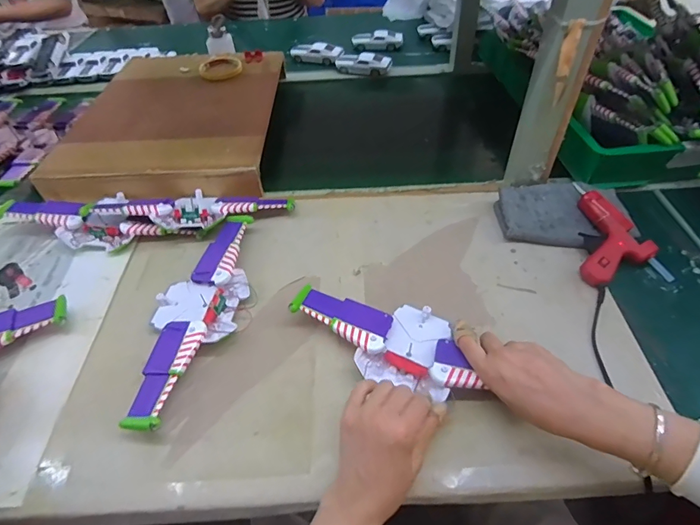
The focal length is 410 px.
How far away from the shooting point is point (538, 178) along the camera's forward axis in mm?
620

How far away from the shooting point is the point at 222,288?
0.531 m

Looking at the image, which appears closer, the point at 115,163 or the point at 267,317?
the point at 267,317

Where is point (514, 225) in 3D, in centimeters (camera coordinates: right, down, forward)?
(23.2, -5.5, 57.6)

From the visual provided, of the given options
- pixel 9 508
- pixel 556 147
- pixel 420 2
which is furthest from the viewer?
pixel 420 2

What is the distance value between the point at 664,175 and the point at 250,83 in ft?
2.531

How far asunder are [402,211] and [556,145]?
0.243 meters

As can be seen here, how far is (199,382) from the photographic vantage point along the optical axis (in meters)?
0.471

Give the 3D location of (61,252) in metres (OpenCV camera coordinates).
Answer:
(-0.426, -0.018, 0.618)

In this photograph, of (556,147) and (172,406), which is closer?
(172,406)

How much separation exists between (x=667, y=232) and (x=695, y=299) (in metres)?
0.117

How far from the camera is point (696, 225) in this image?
0.583 meters

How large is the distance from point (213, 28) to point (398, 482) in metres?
0.967

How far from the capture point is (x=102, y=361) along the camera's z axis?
0.501m

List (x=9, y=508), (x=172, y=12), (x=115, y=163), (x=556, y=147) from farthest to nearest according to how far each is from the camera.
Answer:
1. (x=172, y=12)
2. (x=115, y=163)
3. (x=556, y=147)
4. (x=9, y=508)

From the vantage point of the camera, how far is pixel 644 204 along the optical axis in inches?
24.39

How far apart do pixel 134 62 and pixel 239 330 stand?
2.423ft

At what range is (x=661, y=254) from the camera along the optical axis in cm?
55.3

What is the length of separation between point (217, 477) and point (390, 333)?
0.733 ft

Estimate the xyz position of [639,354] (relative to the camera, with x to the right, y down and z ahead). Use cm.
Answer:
(32.9, 10.3, 47.5)

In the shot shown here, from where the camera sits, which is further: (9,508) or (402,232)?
(402,232)

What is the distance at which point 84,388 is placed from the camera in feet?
1.597

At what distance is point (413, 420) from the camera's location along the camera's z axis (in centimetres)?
38.1
